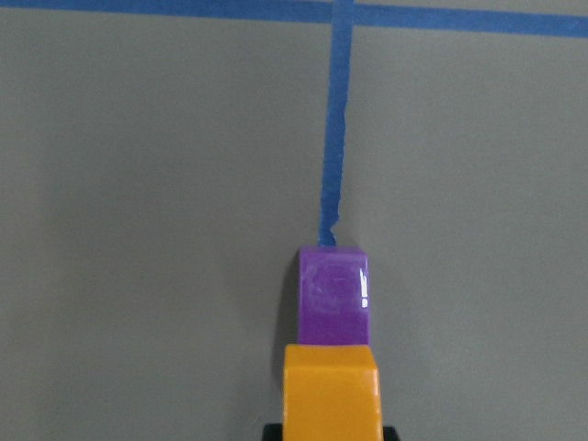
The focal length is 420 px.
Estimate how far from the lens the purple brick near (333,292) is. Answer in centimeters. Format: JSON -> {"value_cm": 18.6}
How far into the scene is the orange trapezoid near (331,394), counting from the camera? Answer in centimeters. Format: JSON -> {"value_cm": 13.3}
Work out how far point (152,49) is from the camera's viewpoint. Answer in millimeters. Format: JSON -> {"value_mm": 204}
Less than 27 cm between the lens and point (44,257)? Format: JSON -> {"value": true}
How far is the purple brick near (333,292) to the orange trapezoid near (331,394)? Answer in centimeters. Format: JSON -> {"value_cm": 5.8}
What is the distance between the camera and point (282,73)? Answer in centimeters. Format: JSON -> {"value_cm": 20.4}
